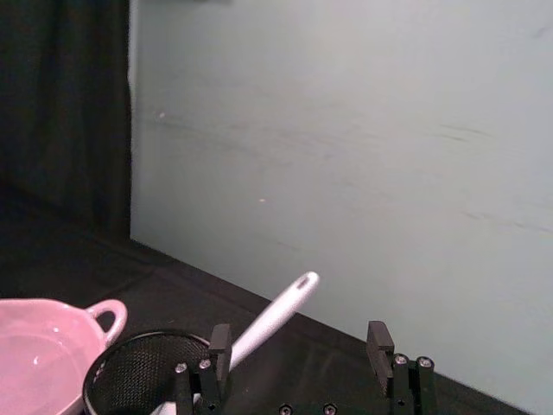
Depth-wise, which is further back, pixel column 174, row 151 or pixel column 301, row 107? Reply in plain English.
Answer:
pixel column 174, row 151
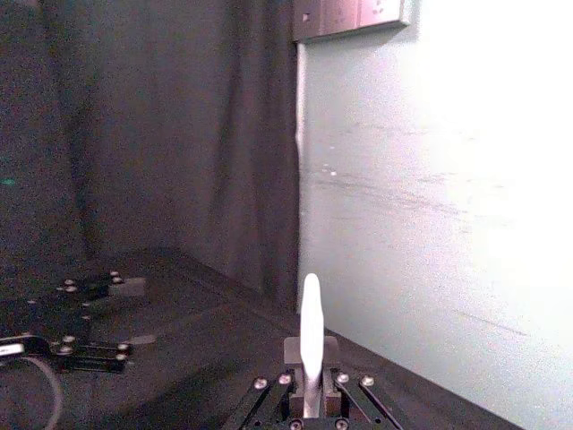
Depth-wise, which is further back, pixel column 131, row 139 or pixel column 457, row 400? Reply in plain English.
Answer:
pixel column 131, row 139
